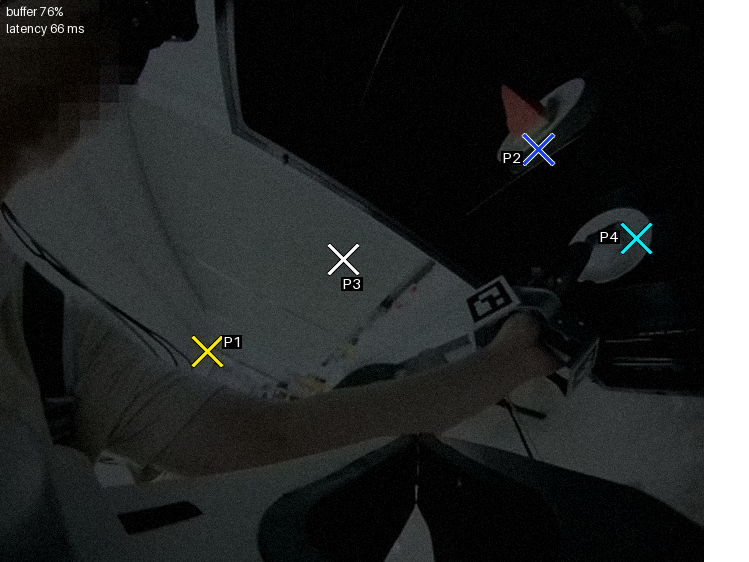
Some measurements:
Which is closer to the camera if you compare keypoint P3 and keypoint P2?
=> Keypoint P2 is nearer the lens.
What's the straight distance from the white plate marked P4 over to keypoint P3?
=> The distance is about 4.2 feet.
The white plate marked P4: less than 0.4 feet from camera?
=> No
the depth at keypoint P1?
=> Looks like 15.4 feet.
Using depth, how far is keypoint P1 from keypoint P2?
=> Somewhere around 18.5 feet.
